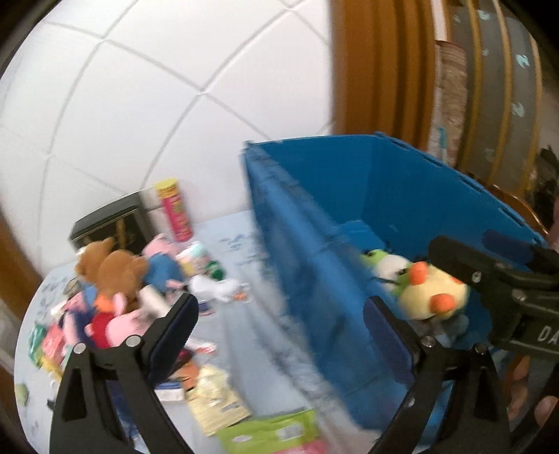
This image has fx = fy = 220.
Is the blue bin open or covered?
Open at the top
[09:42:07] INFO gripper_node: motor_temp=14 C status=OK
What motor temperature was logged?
14 C
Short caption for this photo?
A gripper reaches toward a table with a blue bin and a pile of colorful toys and other items.
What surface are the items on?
A light grey-white tabletop
Report the depth value at the point near column 241, row 238. (Unit: cm) Just the number.
66.3
